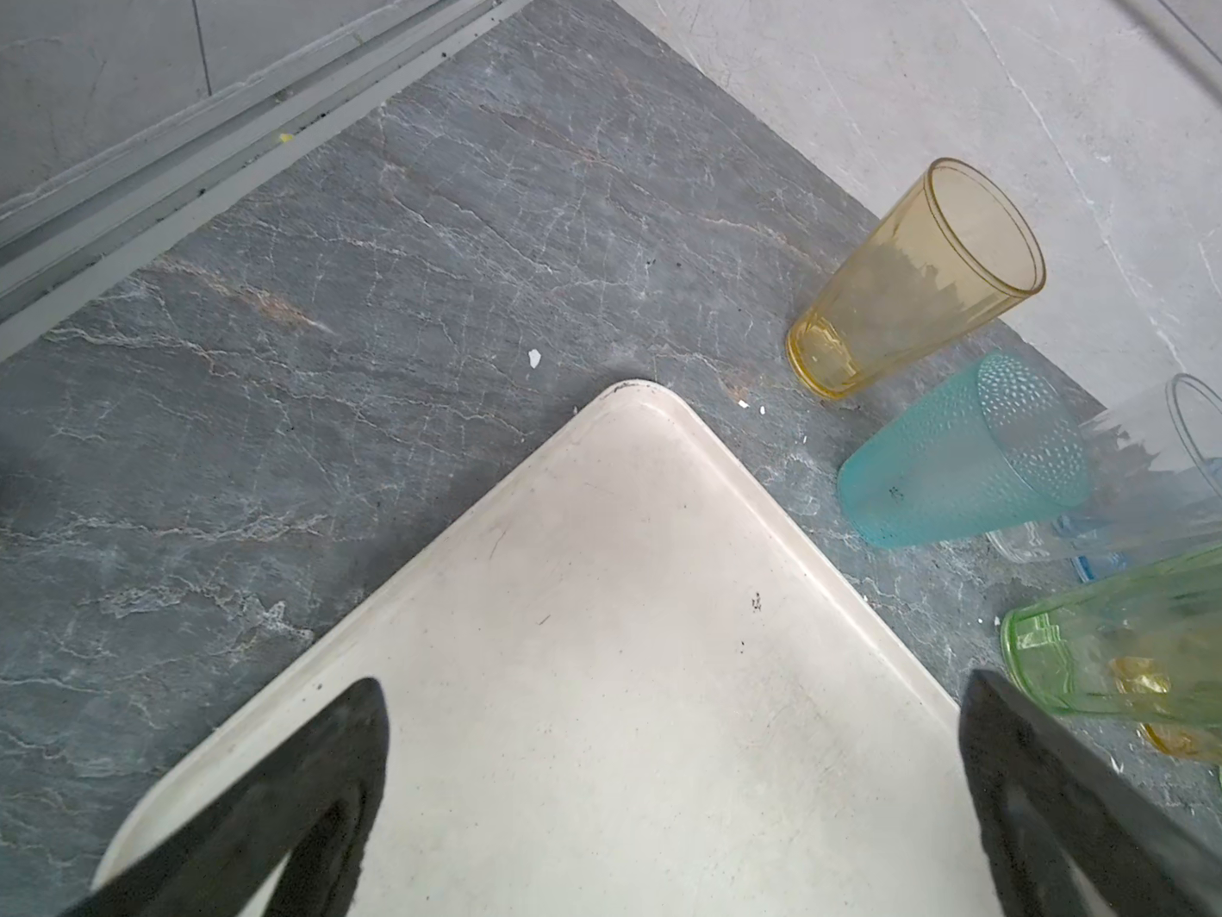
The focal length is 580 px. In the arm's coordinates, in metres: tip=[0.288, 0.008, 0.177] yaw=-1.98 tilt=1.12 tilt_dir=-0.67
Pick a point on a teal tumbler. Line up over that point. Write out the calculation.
Teal tumbler: at (974, 466)
Spot straight below the gripper: (476, 763)
Offset right in the image ~ 0.191 m
Offset up in the image ~ 0.112 m
Image right, in the arm's axes = (cos(yaw), sin(yaw)) = (cos(-1.98), sin(-1.98)) = (-0.398, -0.917)
Image up, in the arm's axes = (-sin(yaw), cos(yaw)) = (0.917, -0.398)
Move = offset right * image right + offset up * image up = 0.191 * (-0.398, -0.917) + 0.112 * (0.917, -0.398) = (0.027, -0.220) m
Goal = tip + move = (0.288, 0.008) + (0.027, -0.220) = (0.315, -0.212) m
Distance to move = sqrt(0.027**2 + (-0.220)**2) = 0.222 m
Lined up before the move (within 0.02 m)? 0.222 >= 0.02, so no
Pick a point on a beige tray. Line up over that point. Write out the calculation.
Beige tray: at (675, 746)
Spot straight below the gripper: (476, 763)
Offset right in the image ~ 0.083 m
Offset up in the image ~ 0.007 m
Image right, in the arm's axes = (cos(yaw), sin(yaw)) = (cos(-1.98), sin(-1.98)) = (-0.398, -0.917)
Image up, in the arm's axes = (-sin(yaw), cos(yaw)) = (0.917, -0.398)
Move = offset right * image right + offset up * image up = 0.083 * (-0.398, -0.917) + 0.007 * (0.917, -0.398) = (-0.027, -0.079) m
Goal = tip + move = (0.288, 0.008) + (-0.027, -0.079) = (0.261, -0.071) m
Distance to move = sqrt((-0.027)**2 + (-0.079)**2) = 0.083 m
Lined up before the move (within 0.02 m)? 0.083 >= 0.02, so no
